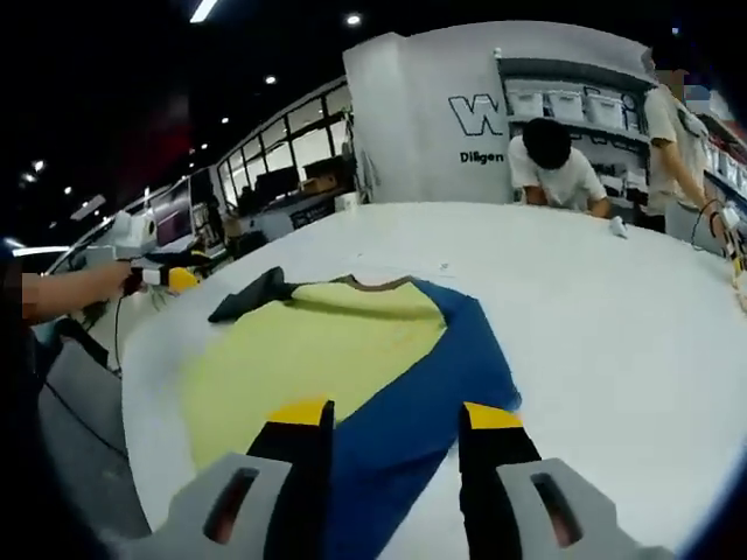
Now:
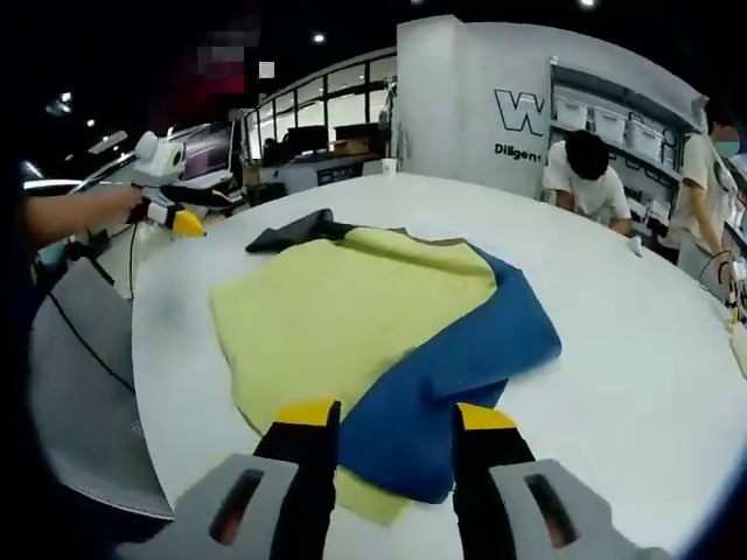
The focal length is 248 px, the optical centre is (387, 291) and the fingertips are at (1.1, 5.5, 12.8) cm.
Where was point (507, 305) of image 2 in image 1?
[456, 348]
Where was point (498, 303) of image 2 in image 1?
[447, 348]
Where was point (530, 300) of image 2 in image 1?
[484, 337]
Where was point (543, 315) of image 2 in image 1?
[498, 354]
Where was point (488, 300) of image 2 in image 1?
[436, 345]
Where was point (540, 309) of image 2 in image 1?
[496, 347]
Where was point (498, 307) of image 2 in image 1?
[447, 352]
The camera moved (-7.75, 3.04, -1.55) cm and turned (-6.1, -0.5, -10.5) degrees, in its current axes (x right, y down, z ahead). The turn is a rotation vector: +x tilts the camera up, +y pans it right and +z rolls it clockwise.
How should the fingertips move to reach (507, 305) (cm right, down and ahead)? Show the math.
Same point in image 1: (456, 348)
Lens distortion: too large to triangulate
Depth by eye ≈ 25.9 cm
Right of the camera ≈ 13.6 cm
Down from the camera ≈ 1.5 cm
From the fingertips = (right, down, depth) − fingertips = (13.6, 1.5, 25.9) − (1.1, 5.5, 12.8) = (12.5, -4.0, 13.1) cm
Would closing now pinch that exact spot? no
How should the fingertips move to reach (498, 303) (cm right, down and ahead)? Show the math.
Same point in image 1: (447, 348)
Lens distortion: too large to triangulate
Depth by eye ≈ 26.1 cm
Right of the camera ≈ 12.6 cm
Down from the camera ≈ 1.4 cm
From the fingertips = (right, down, depth) − fingertips = (12.6, 1.4, 26.1) − (1.1, 5.5, 12.8) = (11.5, -4.1, 13.3) cm
Would closing now pinch that exact spot? no
